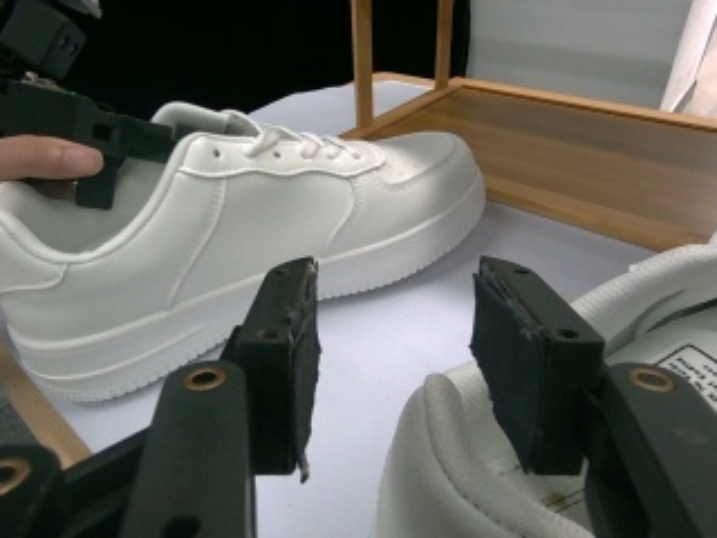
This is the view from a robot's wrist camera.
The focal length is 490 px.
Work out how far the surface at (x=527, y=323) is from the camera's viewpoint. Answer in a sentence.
The distance between the lens and the surface at (x=527, y=323) is 79 mm.
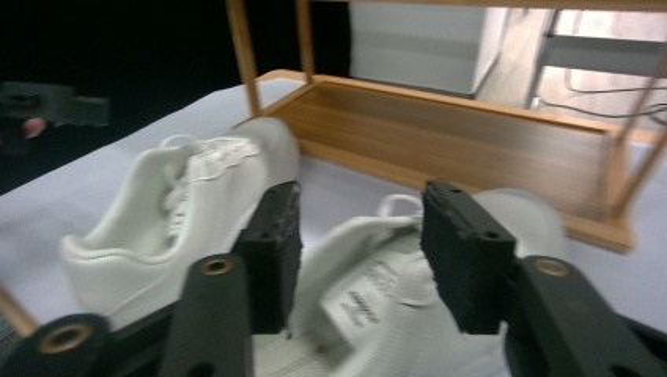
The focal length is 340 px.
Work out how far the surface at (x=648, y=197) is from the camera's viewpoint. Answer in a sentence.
The distance between the lens and the surface at (x=648, y=197) is 338 mm.
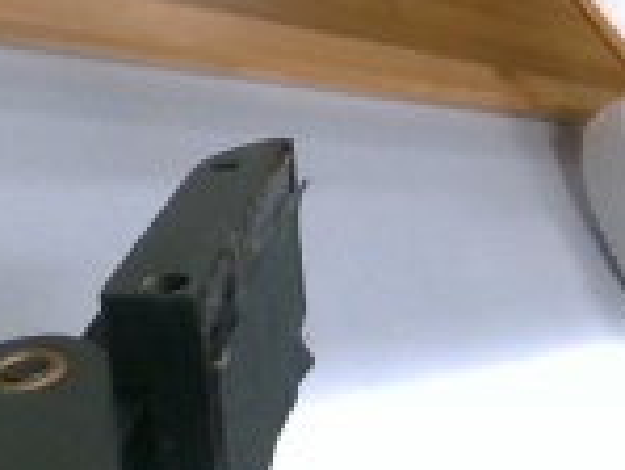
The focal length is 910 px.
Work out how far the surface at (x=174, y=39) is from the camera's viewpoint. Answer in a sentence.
The distance between the lens and the surface at (x=174, y=39) is 277 mm.
